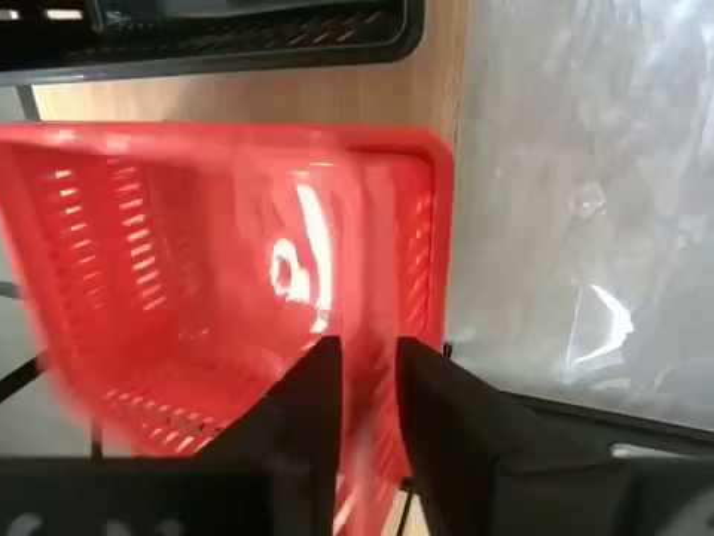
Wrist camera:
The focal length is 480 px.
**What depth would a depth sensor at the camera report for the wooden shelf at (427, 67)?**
0.159 m

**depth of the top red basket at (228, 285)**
0.232 m

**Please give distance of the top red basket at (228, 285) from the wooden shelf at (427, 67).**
0.135 m

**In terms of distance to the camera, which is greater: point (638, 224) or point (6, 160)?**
point (638, 224)

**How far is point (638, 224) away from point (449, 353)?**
0.104 m

